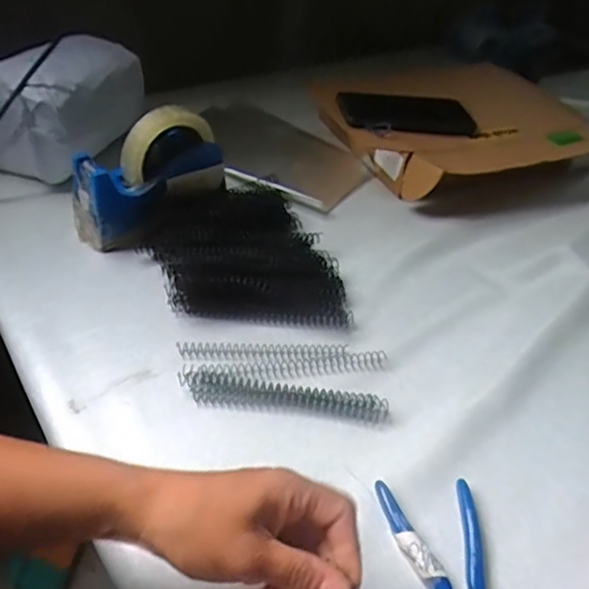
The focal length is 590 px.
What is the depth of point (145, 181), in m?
0.58
